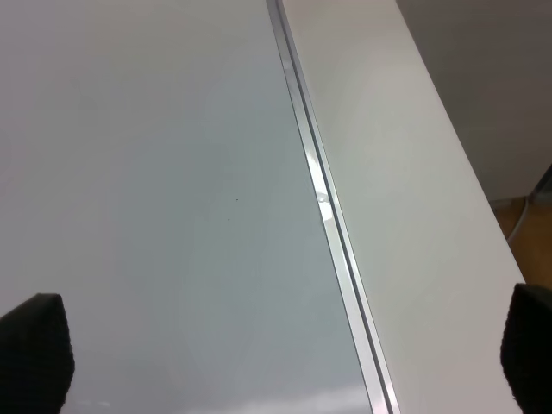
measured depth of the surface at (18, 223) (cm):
39.7
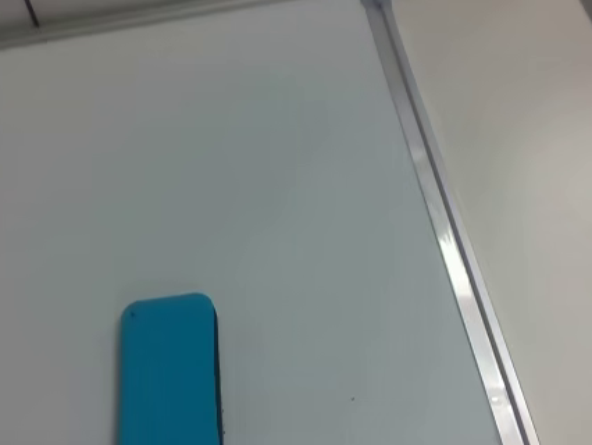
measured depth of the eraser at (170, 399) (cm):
40.8
